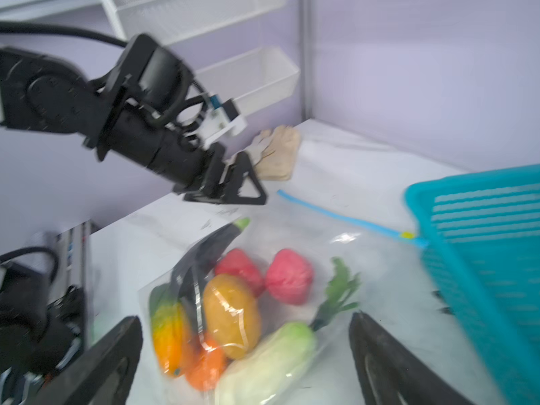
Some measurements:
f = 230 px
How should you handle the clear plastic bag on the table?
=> Grip it gently by a loose edge so it doesn't tear or spill.
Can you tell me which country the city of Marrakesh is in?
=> Morocco
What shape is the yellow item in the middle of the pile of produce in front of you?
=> Oval, like an egg
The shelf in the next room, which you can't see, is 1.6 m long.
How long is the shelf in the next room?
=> The shelf in the next room is 1.6 m long.
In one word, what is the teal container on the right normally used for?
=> Storage
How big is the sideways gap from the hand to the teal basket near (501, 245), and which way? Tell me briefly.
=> 36.5cm to the right to line up with the teal basket near (501, 245).
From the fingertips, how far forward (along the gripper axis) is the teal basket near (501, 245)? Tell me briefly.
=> 18.9cm more.
